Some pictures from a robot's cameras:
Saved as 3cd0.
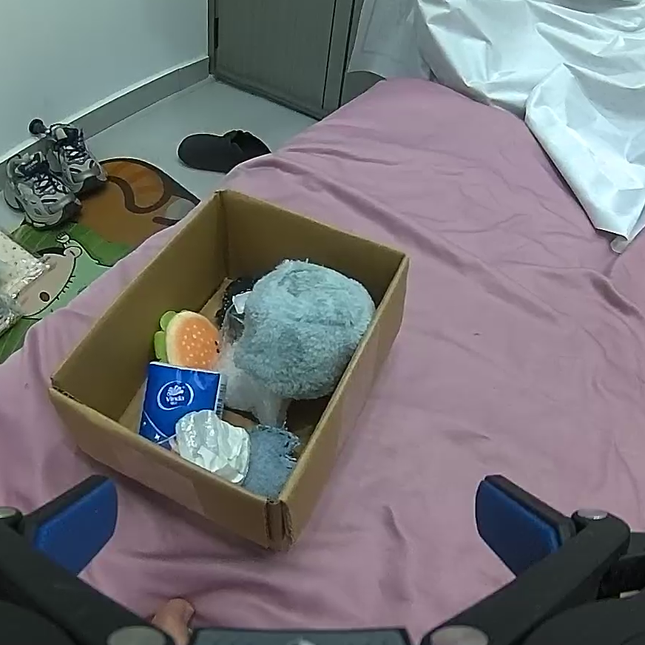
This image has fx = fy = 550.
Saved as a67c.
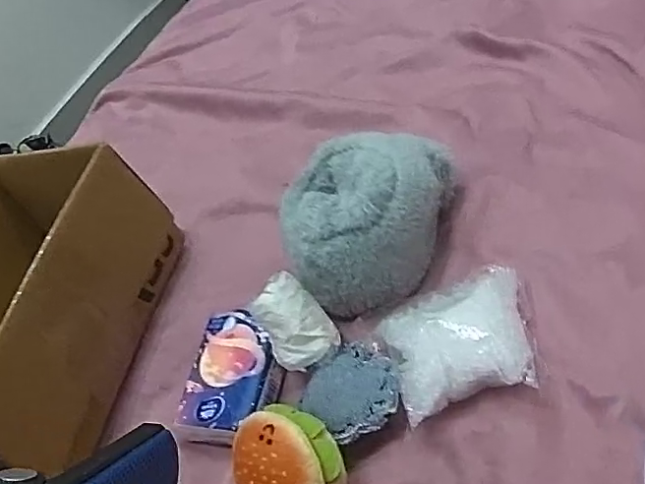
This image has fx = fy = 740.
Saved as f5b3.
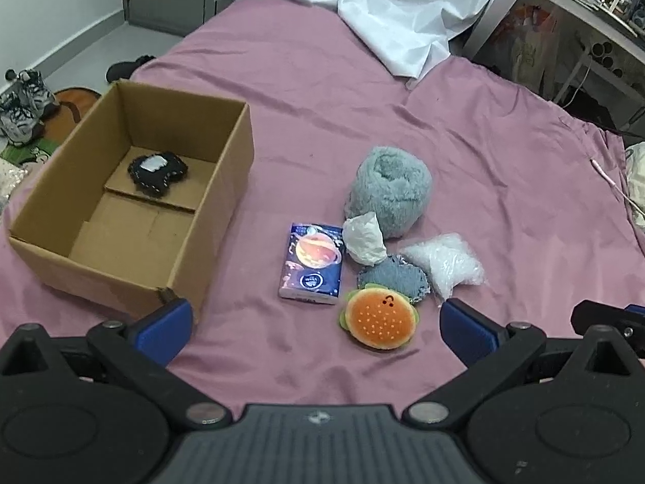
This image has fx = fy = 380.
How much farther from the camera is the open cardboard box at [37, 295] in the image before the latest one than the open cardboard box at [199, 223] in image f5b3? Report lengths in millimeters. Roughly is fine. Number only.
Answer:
90
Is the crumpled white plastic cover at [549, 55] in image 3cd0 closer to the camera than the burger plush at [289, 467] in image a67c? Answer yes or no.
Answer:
No.
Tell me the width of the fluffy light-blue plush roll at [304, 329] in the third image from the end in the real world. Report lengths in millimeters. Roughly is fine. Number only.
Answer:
68
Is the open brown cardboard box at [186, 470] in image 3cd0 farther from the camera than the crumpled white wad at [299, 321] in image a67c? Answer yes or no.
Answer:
No.
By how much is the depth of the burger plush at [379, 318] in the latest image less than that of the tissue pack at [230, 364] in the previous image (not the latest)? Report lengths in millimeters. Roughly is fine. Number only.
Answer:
75
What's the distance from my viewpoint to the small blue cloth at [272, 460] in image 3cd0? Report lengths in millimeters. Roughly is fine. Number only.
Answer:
323
